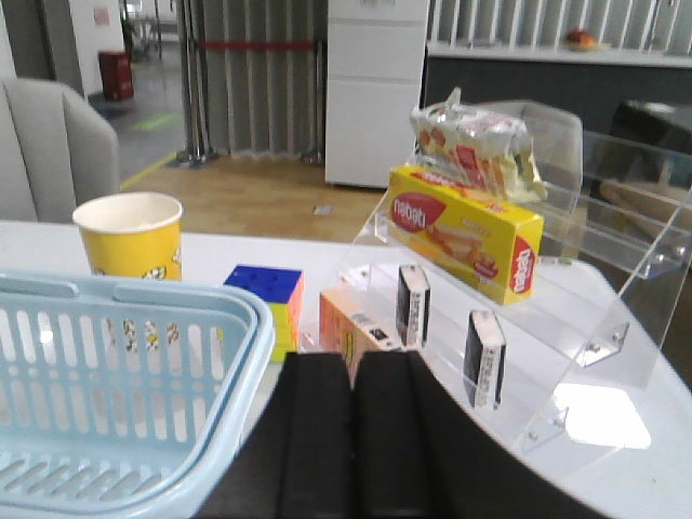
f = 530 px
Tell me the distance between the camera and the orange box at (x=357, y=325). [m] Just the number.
0.578
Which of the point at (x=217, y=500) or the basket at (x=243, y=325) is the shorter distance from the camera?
point at (x=217, y=500)
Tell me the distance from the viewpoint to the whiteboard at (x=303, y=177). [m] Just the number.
not in this picture
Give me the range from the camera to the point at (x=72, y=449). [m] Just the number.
0.510
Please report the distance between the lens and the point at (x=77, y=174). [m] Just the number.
1.746
